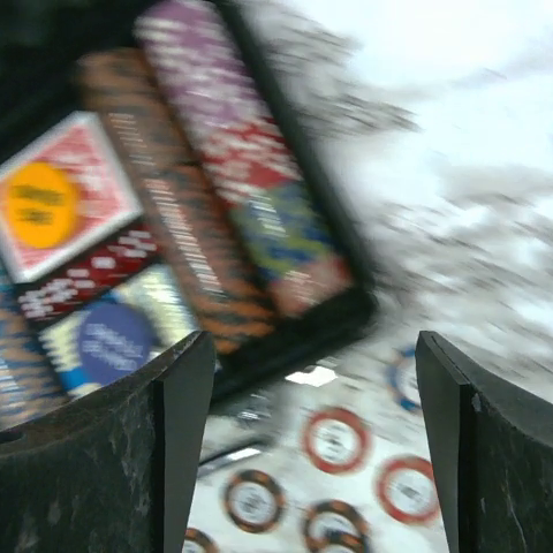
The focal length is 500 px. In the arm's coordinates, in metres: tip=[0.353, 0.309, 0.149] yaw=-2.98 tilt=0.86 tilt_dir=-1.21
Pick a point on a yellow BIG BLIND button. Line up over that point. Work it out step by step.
Yellow BIG BLIND button: at (42, 189)
Where the gripper would land: (369, 310)
Gap right in the image ≈ -0.185 m
Gap up in the image ≈ 0.067 m
Image right, in the arm's axes = (cos(yaw), sin(yaw)) = (cos(-2.98), sin(-2.98)) = (-0.987, -0.161)
Image up, in the arm's axes = (-sin(yaw), cos(yaw)) = (0.161, -0.987)
Move = gap right · image right + gap up · image up = -0.185 · (-0.987, -0.161) + 0.067 · (0.161, -0.987) = (0.193, -0.036) m
New position = tip + move = (0.353, 0.309) + (0.193, -0.036) = (0.546, 0.273) m
Distance to move = √(0.193² + (-0.036)²) = 0.196 m
Lined up to begin with (within 0.02 m)? 0.196 ≥ 0.02, so no
